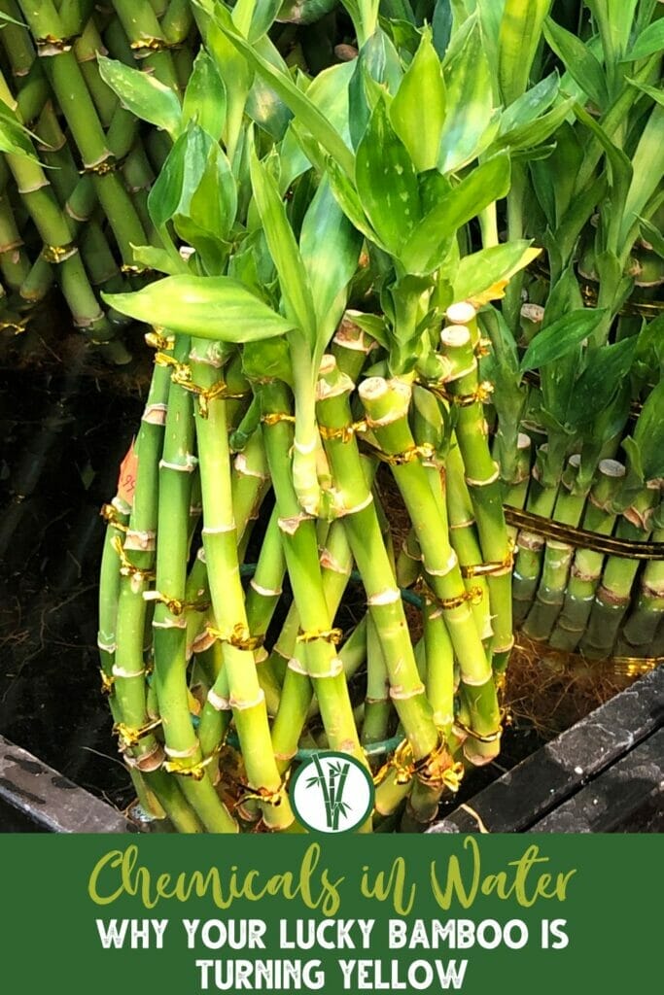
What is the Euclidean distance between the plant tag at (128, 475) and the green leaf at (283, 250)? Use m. 0.180 m
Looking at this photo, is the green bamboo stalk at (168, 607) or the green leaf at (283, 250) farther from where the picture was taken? the green bamboo stalk
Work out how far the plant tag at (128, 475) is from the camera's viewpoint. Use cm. 79.1 cm
